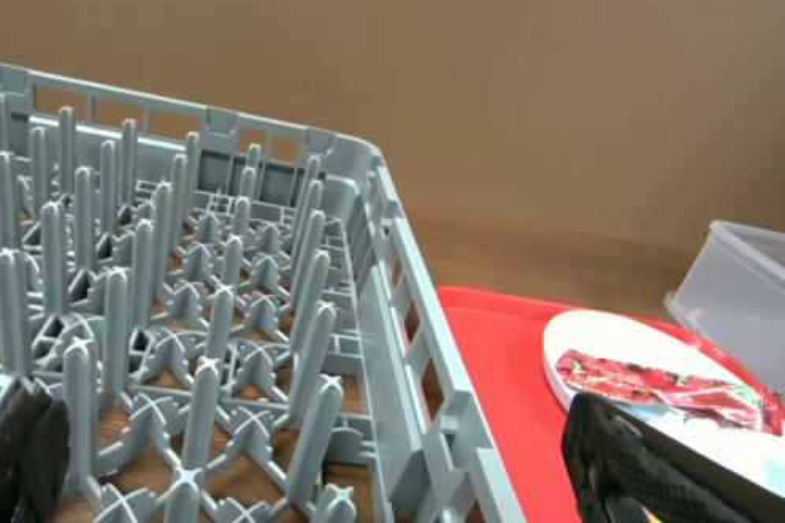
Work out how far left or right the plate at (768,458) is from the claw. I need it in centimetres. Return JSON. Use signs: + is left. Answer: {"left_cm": -30.8}
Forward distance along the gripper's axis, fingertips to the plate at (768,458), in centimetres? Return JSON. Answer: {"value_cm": 17.6}
